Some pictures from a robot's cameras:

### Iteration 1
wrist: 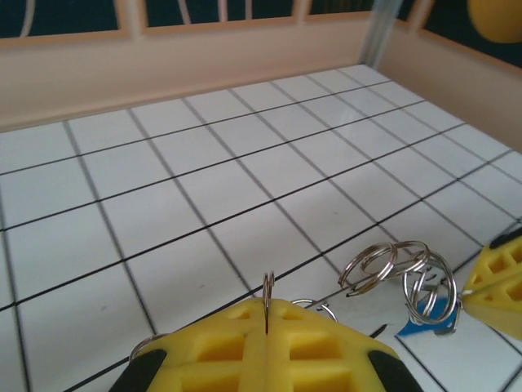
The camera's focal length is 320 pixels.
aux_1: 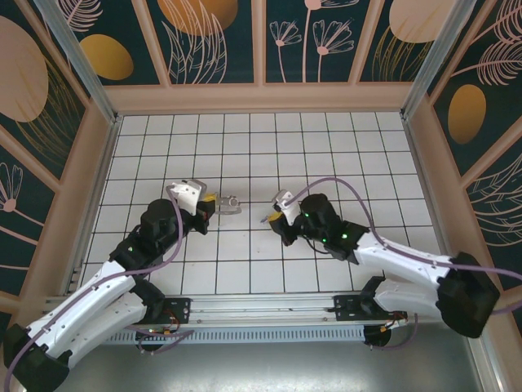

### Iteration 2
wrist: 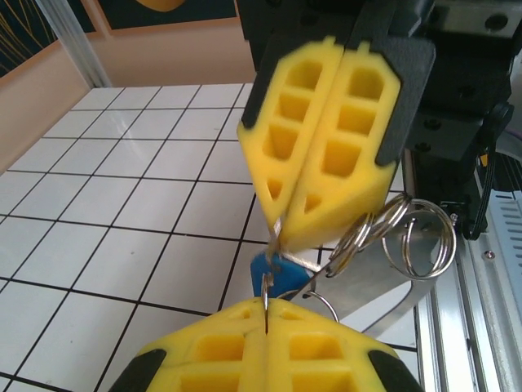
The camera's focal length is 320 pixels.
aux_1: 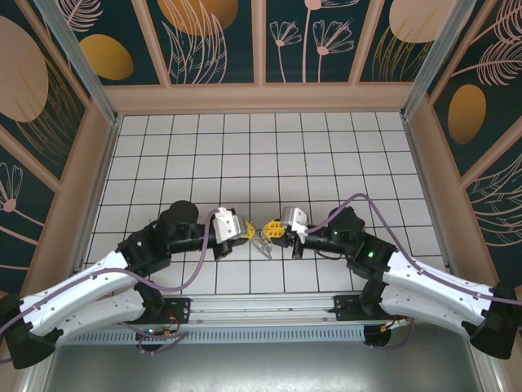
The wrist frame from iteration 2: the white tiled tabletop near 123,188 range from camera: 51.7 cm
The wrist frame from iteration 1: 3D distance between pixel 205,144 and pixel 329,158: 19.8 cm
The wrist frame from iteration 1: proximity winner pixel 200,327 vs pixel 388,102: pixel 200,327
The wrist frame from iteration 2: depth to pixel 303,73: 10.7 cm
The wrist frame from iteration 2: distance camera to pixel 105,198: 50.7 cm
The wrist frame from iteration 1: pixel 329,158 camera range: 51.8 cm
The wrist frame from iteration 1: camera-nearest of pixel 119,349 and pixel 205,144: pixel 119,349
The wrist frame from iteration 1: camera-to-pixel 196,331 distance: 7.1 cm
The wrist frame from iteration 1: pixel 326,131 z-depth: 57.6 cm
